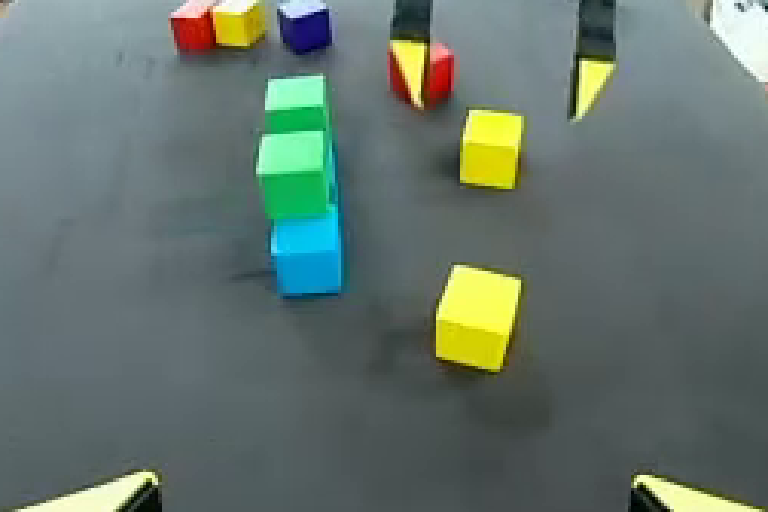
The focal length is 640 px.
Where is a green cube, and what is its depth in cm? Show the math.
Pixel: (291, 169)
Edges: (290, 132), (297, 217)
Span in the image = √((297 - 290)² + (217 - 132)²) = 85 px
True span ≈ 4.1 cm
Distance from the camera = focal length × true span / span in the image = 640 × 4.1 / 85 = 30.9 cm
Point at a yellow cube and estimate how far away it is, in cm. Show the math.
Pixel: (480, 300)
Edges: (465, 365), (485, 273)
Span in the image = √((485 - 465)² + (365 - 273)²) = 94 px
True span ≈ 4.1 cm
Distance from the camera = focal length × true span / span in the image = 640 × 4.1 / 94 = 27.9 cm
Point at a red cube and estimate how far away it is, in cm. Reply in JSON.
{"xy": [196, 16], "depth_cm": 45.9}
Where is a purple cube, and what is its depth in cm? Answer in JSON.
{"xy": [306, 16], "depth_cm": 44.8}
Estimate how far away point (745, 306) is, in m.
0.296
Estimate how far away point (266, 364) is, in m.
0.285
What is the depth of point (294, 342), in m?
0.294
